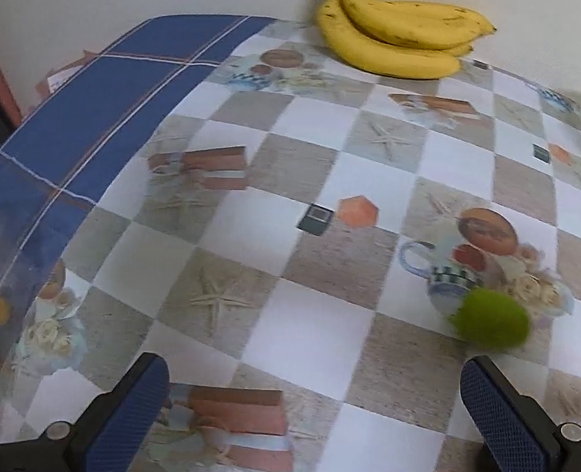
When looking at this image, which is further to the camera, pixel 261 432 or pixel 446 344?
pixel 446 344

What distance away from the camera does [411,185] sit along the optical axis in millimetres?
269

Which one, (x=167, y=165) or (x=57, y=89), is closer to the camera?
(x=167, y=165)

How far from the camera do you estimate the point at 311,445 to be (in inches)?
6.89

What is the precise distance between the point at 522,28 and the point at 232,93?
1.225ft

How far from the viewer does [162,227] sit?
10.33 inches

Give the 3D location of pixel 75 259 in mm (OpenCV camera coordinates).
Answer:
(-178, 17, 252)

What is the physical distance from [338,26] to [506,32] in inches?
8.84

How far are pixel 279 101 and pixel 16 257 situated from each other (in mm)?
299

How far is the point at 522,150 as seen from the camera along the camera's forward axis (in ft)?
0.942

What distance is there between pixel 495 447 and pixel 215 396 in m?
0.162

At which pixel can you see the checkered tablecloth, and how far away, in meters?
[306, 342], 0.210 meters

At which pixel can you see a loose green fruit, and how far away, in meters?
[493, 321], 0.177 meters

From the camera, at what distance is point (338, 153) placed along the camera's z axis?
0.290 meters

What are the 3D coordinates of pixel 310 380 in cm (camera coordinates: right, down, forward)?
(1.1, 8.6, 19.7)

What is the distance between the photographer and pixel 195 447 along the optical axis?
0.579 feet

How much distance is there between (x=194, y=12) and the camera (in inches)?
19.54

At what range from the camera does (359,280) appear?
23.0cm

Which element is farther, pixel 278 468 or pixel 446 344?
pixel 446 344
